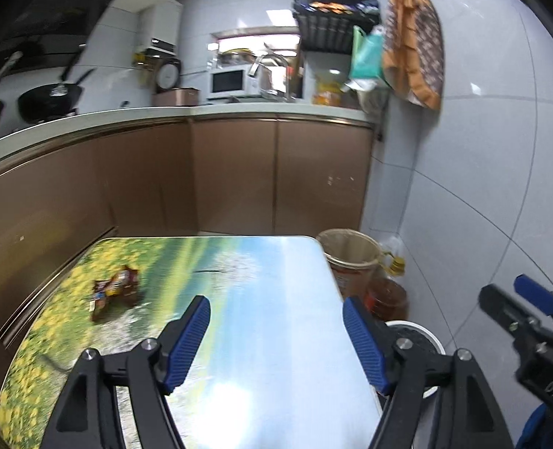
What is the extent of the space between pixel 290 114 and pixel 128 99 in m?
1.095

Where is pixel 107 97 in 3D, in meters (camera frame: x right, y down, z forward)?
(-1.011, -0.785, 0.914)

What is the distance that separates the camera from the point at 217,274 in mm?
401

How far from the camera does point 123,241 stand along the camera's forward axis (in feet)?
1.603

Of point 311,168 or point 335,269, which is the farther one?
point 311,168

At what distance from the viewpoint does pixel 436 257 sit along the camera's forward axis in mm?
585

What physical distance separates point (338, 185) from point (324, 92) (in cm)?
70.6

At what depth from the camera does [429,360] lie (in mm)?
60

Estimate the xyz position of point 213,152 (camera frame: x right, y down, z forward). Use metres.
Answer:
(-0.324, -0.372, 1.094)

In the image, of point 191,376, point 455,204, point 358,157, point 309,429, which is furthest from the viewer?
point 358,157

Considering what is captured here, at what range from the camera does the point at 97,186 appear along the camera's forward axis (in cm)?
53.4

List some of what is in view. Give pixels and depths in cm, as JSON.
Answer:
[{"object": "yellow cap", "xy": [397, 266], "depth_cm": 64.1}, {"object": "crumpled brown-and-orange snack wrapper", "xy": [115, 285], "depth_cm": 28.5}]

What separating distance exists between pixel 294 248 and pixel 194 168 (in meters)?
0.891

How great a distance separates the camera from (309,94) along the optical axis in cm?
135.8

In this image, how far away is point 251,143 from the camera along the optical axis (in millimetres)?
1049

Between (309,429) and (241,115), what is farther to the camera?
(241,115)

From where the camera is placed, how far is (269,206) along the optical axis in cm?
117.8

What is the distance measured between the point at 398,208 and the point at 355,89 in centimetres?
52.6
